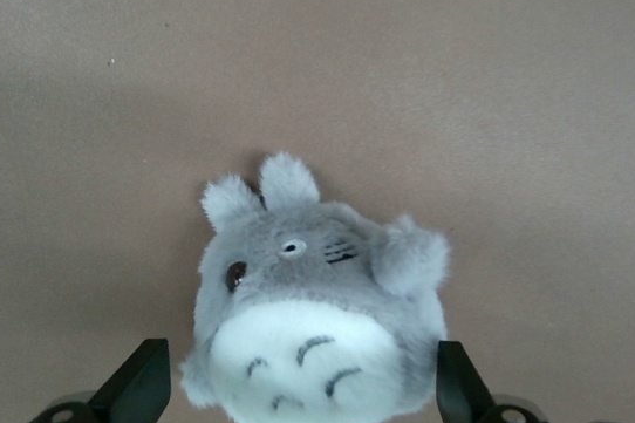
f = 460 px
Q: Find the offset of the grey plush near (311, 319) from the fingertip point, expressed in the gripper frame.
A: 0.5 cm right, then 3.2 cm up, then 3.9 cm back.
